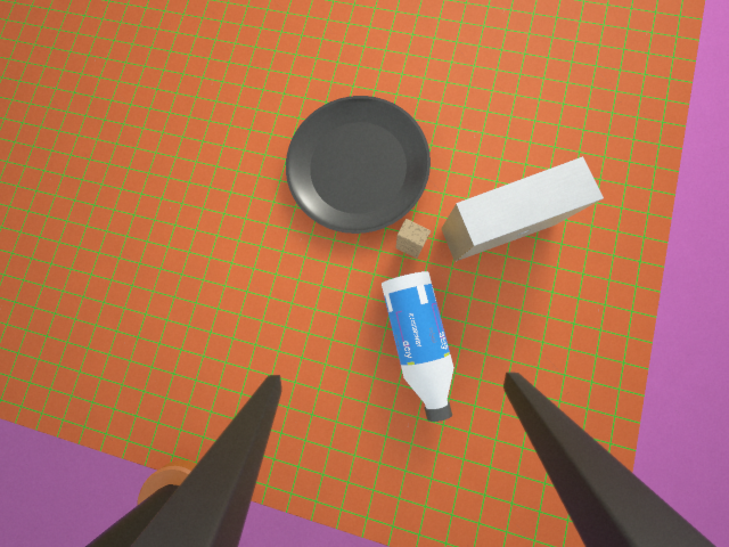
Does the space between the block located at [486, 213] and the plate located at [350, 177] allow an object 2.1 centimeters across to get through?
yep

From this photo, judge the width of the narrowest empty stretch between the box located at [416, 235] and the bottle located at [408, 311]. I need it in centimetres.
2.4 centimeters

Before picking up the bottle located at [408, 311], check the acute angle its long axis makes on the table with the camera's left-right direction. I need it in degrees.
77 deg

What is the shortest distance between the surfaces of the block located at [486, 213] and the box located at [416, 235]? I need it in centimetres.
2.9 centimeters

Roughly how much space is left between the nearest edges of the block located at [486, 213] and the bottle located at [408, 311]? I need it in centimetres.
4.2 centimeters

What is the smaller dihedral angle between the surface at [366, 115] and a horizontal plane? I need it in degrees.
23 deg

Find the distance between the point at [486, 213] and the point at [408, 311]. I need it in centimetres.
13.4 centimeters

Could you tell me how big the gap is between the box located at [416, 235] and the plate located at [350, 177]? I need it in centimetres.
1.6 centimeters

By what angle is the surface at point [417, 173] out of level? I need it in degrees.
26 deg

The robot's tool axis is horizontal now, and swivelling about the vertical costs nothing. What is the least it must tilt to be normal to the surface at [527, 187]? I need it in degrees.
90 deg

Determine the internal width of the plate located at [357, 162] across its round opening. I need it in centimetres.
18.7 centimeters

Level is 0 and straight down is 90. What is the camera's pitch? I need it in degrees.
81 deg

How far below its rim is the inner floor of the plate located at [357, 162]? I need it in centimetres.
1.4 centimeters

